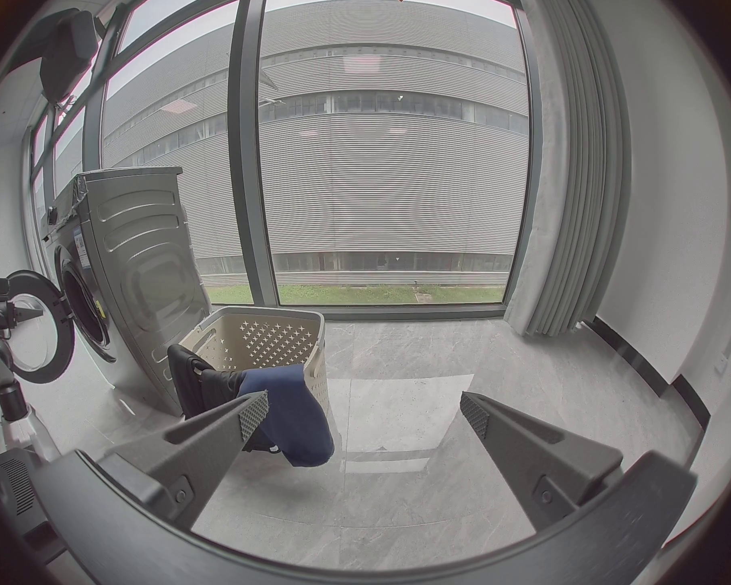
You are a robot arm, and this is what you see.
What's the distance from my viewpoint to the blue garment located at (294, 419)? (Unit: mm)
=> 364 mm.
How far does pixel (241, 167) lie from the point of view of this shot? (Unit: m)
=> 0.736 m.
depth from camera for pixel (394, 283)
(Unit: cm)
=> 119.0 cm.
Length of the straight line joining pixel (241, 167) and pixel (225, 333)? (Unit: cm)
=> 70.1 cm.
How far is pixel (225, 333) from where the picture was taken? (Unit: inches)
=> 23.7 in.
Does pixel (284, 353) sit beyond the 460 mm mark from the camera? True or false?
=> True.
